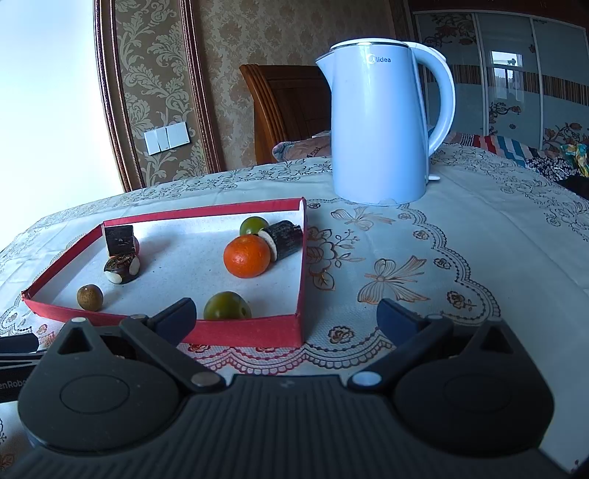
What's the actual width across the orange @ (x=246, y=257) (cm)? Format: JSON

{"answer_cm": 4.3}

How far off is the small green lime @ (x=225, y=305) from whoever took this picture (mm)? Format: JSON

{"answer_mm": 178}

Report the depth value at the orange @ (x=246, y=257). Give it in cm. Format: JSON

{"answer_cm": 23.9}

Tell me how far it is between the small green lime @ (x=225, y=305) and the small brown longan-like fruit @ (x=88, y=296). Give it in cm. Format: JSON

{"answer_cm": 15.7}

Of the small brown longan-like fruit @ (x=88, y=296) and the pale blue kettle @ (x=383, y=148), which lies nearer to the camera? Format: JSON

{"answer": "small brown longan-like fruit"}

